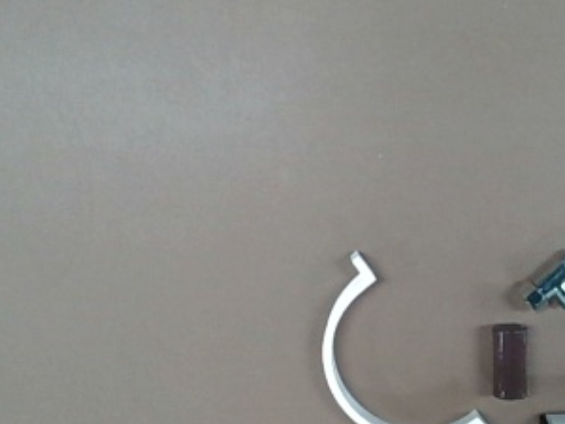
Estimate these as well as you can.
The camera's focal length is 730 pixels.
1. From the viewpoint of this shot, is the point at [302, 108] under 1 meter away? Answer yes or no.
yes
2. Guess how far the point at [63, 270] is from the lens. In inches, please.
26.1 inches
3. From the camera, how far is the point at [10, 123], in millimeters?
659 millimeters
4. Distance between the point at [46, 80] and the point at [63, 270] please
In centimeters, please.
16.2 centimeters
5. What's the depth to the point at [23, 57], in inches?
25.7 inches
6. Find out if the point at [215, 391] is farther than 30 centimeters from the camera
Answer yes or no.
yes
